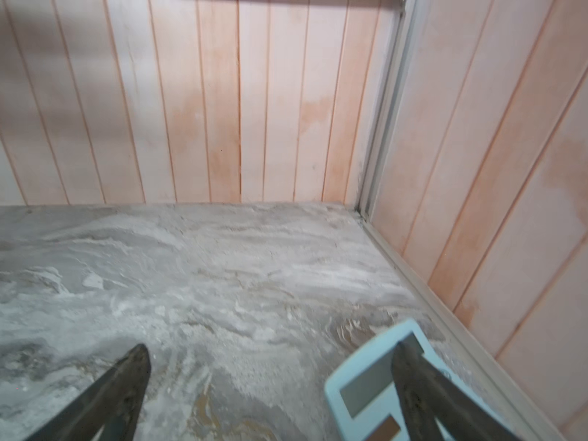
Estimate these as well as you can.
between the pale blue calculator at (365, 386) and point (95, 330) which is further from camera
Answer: In terms of distance to the camera, between the pale blue calculator at (365, 386) and point (95, 330) the larger belongs to point (95, 330).
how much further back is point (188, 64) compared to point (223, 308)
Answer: From the viewpoint, point (188, 64) is farther than point (223, 308) by approximately 122 millimetres.
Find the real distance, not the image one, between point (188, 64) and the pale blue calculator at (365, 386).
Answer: Straight-line distance, point (188, 64) to the pale blue calculator at (365, 386): 496 millimetres.
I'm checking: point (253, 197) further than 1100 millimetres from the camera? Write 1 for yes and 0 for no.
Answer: 0
